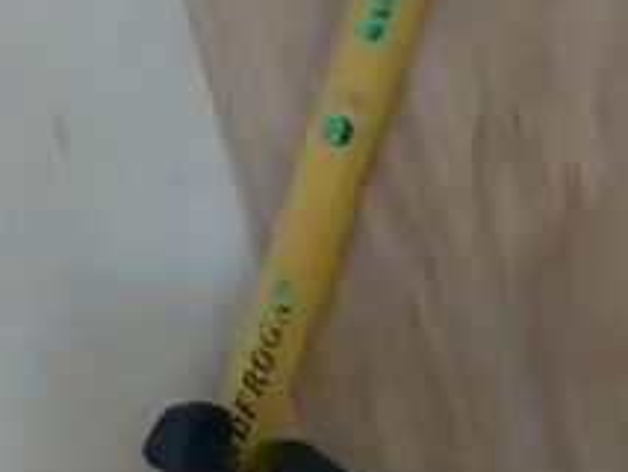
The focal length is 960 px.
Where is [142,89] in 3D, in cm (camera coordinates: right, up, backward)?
(-2.0, 1.7, -11.2)

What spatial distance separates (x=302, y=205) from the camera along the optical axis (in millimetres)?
107

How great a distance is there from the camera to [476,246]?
10.6 centimetres

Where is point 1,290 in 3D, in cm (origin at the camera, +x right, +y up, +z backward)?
(-4.0, -0.7, -11.7)

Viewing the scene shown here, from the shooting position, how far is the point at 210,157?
0.111 meters

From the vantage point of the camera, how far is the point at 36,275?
116 mm

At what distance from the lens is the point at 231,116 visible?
11.0 centimetres

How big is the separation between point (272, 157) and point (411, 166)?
0.015 m

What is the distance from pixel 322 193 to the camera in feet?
0.349

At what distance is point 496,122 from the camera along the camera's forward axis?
0.105 metres

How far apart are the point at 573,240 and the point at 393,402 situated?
26 millimetres

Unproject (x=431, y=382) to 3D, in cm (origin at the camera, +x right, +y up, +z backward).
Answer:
(1.3, -1.6, -10.7)

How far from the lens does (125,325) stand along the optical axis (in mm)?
114

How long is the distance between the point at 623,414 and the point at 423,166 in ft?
0.109

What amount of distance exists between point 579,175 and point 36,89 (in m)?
0.062

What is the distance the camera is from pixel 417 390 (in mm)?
107

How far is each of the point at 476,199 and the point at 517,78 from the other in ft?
0.042

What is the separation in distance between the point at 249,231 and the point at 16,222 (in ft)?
0.098
